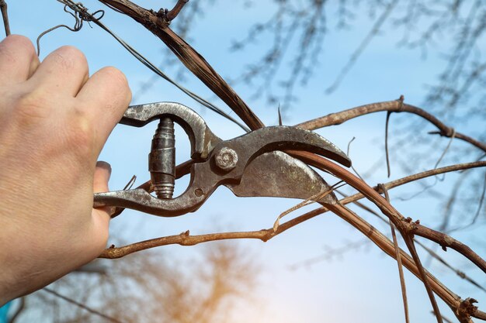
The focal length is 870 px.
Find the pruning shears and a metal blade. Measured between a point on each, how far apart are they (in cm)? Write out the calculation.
Pruning shears: at (220, 163), depth ≈ 41.8 cm
Metal blade: at (281, 179), depth ≈ 42.3 cm
Gap in the image plane ≈ 3.1 cm
Depth gap = 42.3 - 41.8 = 0.5 cm
Straight-line distance = √(gap in the image plane² + depth gap²) = √(3.1² + 0.5²) = 3.1 cm
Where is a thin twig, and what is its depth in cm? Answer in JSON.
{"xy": [387, 142], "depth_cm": 54.8}
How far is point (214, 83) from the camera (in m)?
0.430
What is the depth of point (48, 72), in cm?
37.2
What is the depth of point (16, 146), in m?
0.360
